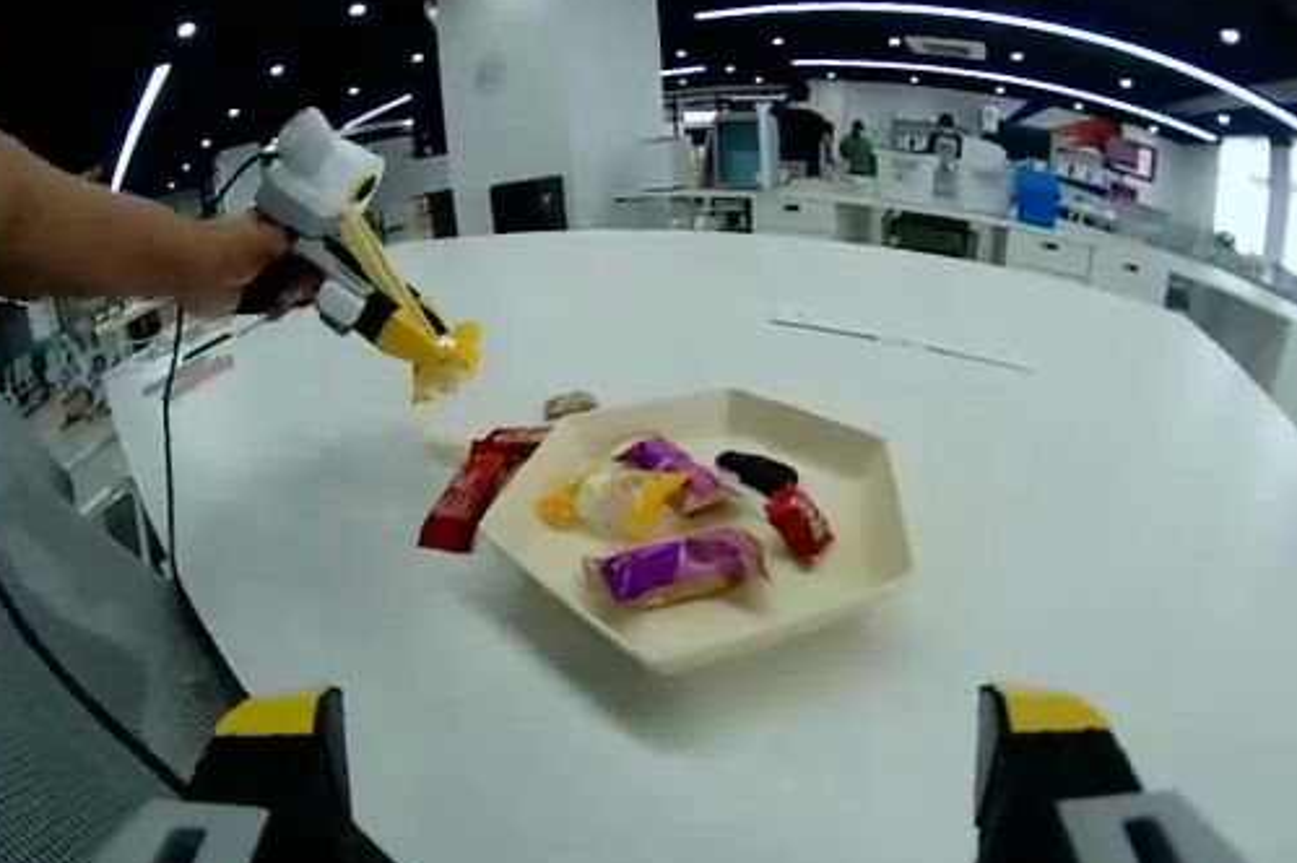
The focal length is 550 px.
Would you mind estimating how wide the snack at (617, 500) is? 4 centimetres.
Tell me how far into the scene the purple-wrapped sweet at (677, 570) sits, measured from the camera. 23 centimetres.
Estimate the distance from the camera to the snack at (617, 500). 28 centimetres.
